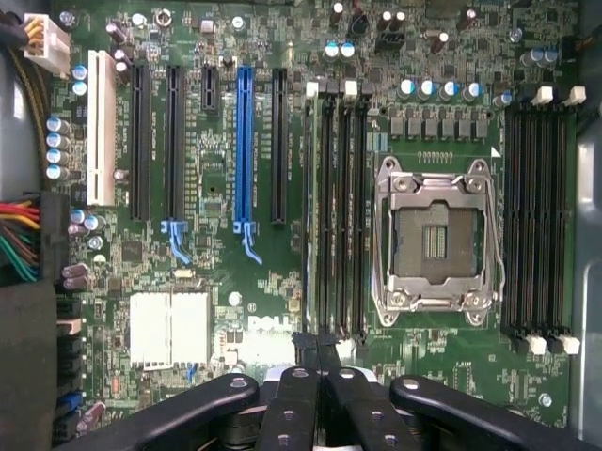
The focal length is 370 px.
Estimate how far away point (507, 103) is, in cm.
22.3
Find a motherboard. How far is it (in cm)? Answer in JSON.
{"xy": [348, 169], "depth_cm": 22.4}
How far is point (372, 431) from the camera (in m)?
0.078
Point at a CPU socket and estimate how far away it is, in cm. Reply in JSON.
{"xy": [437, 262], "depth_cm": 22.6}
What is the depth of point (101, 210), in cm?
22.0
